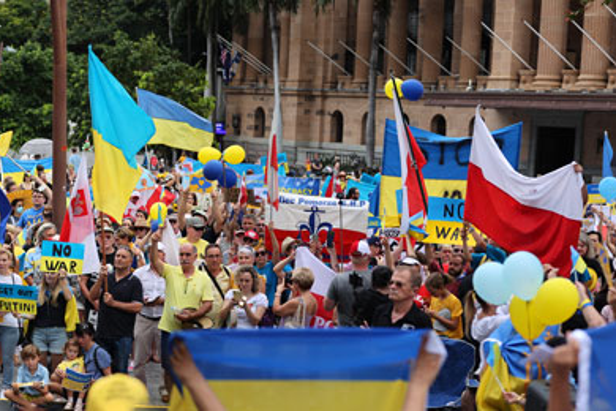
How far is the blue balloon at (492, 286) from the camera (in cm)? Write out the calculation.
Endpoints: (493, 261), (493, 305)
True size ≈ 26.5 cm
Size in the image = 305 - 261 = 44 px
Focal length ≈ 1200 px
Depth = focal length · true size / size in the image = 1200 · 26.5 / 44 = 722.7 cm
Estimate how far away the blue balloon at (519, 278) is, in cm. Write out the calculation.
Endpoints: (524, 251), (525, 300)
True size ≈ 28.3 cm
Size in the image = √((525 - 524)² + (300 - 251)²) = 49 px
Depth = focal length · true size / size in the image = 1200 · 28.3 / 49 = 693.1 cm
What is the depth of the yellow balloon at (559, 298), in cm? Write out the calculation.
Endpoints: (573, 282), (539, 320)
True size ≈ 29.9 cm
Size in the image = √((573 - 539)² + (320 - 282)²) = 51 px
Depth = focal length · true size / size in the image = 1200 · 29.9 / 51 = 703.5 cm
